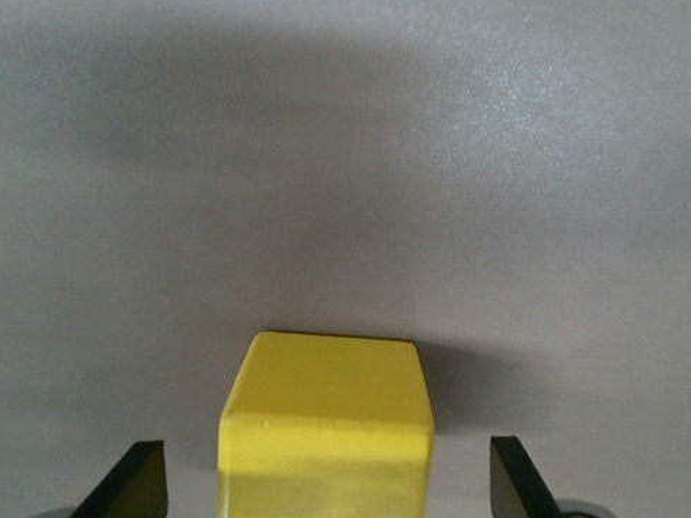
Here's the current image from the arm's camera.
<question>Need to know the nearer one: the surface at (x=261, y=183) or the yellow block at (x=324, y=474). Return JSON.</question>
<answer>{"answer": "yellow block at (x=324, y=474)"}</answer>
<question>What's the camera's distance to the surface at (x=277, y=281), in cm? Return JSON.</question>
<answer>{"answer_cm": 16.3}</answer>
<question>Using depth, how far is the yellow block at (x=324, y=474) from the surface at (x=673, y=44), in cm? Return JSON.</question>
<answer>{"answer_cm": 14.2}</answer>
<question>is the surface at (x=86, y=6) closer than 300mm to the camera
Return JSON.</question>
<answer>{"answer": true}</answer>
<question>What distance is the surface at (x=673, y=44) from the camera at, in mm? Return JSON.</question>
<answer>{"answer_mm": 142}</answer>
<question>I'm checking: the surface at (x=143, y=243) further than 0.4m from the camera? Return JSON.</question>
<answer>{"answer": false}</answer>
